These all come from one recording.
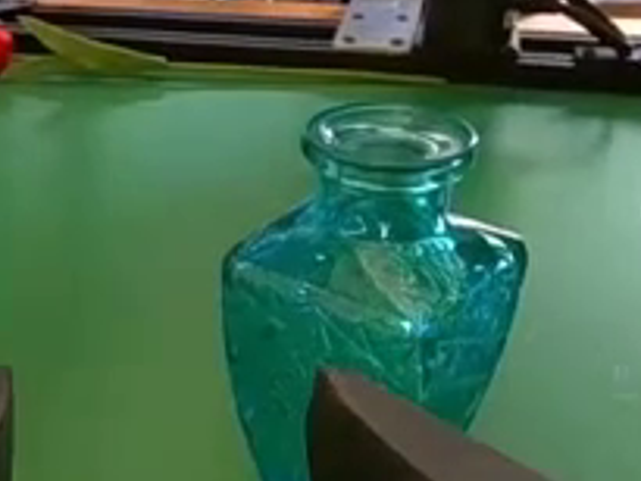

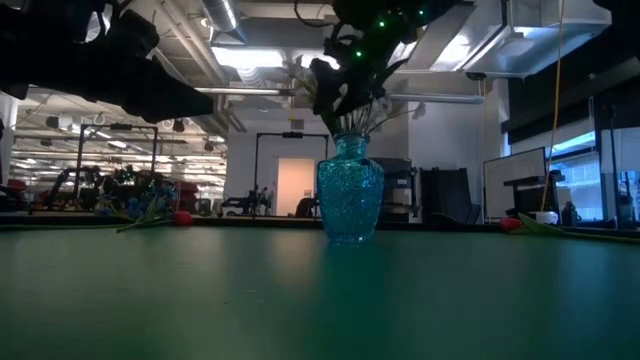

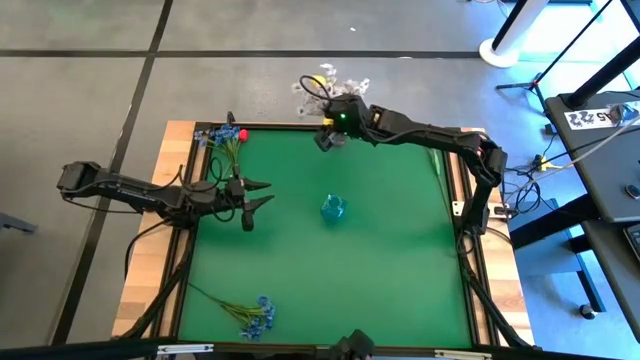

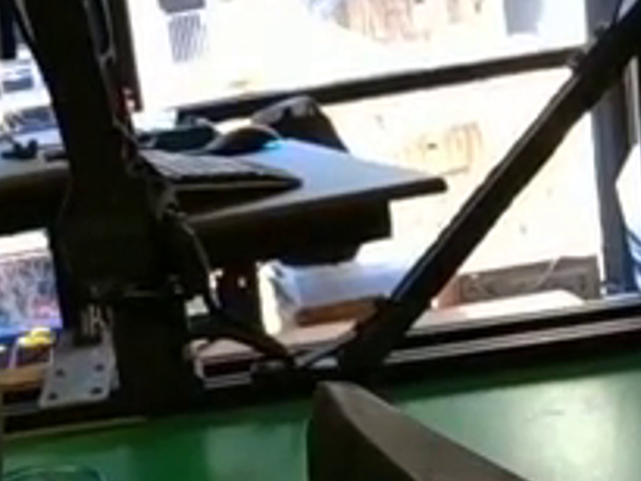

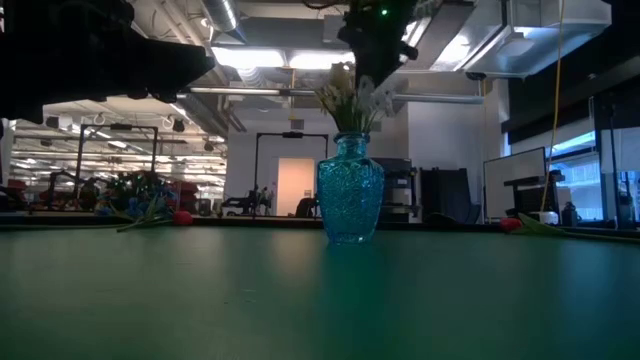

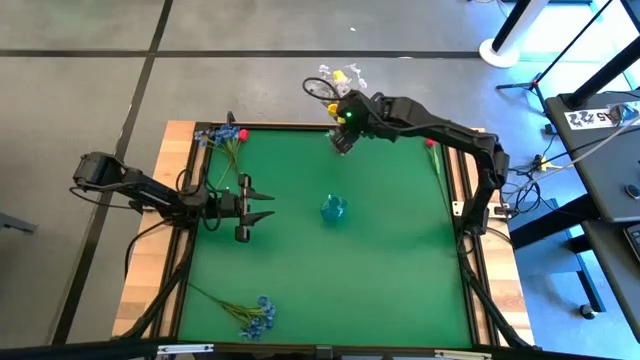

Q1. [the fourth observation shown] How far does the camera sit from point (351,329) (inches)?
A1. The depth is 29.1 inches.

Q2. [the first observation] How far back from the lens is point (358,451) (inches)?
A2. Close to 3.6 inches.

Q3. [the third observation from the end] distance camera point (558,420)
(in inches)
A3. Point (558,420) sits about 25.5 inches away.

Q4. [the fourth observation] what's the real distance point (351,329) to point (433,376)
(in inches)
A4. Roughly 2.5 inches in a straight line.

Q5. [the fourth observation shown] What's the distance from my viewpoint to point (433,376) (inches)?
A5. 28.7 inches from the camera.

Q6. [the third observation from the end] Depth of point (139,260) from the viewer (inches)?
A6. The camera is 26.7 inches from point (139,260).

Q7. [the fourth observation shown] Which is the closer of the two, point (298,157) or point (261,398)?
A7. Point (261,398) is closer.

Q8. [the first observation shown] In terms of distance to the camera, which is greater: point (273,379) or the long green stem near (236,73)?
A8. the long green stem near (236,73)

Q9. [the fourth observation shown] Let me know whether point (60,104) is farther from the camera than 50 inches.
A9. No.

